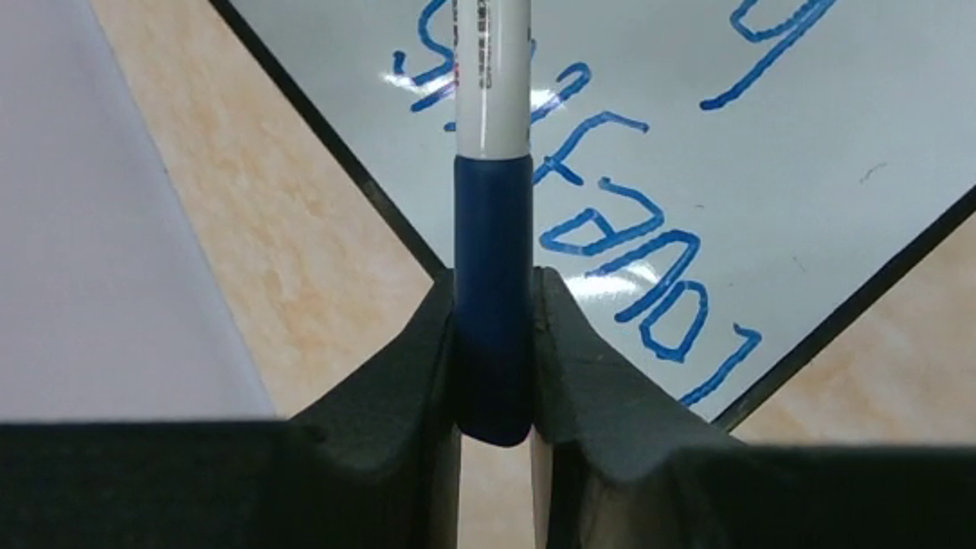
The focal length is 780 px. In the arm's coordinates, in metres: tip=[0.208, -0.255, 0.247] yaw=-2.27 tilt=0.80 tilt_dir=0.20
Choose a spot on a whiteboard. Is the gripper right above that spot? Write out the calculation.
Whiteboard: at (814, 69)
Where the gripper would land: (765, 121)
Offset right in the image ≈ 0.008 m
Offset up in the image ≈ 0.014 m
Image right, in the arm's axes = (cos(yaw), sin(yaw)) = (cos(-2.27), sin(-2.27)) = (-0.644, -0.765)
Image up, in the arm's axes = (-sin(yaw), cos(yaw)) = (0.765, -0.644)
Move = offset right × image right + offset up × image up = 0.008 × (-0.644, -0.765) + 0.014 × (0.765, -0.644) = (0.006, -0.015) m
Target = tip + move = (0.208, -0.255) + (0.006, -0.015) = (0.214, -0.270) m
Length of the move = √(0.006² + (-0.015)²) = 0.016 m
Lined up (within 0.02 m)? 0.016 < 0.02, so yes
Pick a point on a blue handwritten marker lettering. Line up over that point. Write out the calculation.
Blue handwritten marker lettering: at (613, 240)
Where the gripper would land: (765, 121)
Offset right in the image ≈ -0.026 m
Offset up in the image ≈ -0.033 m
Image right, in the arm's axes = (cos(yaw), sin(yaw)) = (cos(-2.27), sin(-2.27)) = (-0.644, -0.765)
Image up, in the arm's axes = (-sin(yaw), cos(yaw)) = (0.765, -0.644)
Move = offset right × image right + offset up × image up = -0.026 × (-0.644, -0.765) + (-0.033) × (0.765, -0.644) = (-0.009, 0.041) m
Target = tip + move = (0.208, -0.255) + (-0.009, 0.041) = (0.199, -0.214) m
Length of the move = √((-0.009)² + 0.041²) = 0.042 m
Lined up to begin with (within 0.02 m)? 0.042 ≥ 0.02, so no
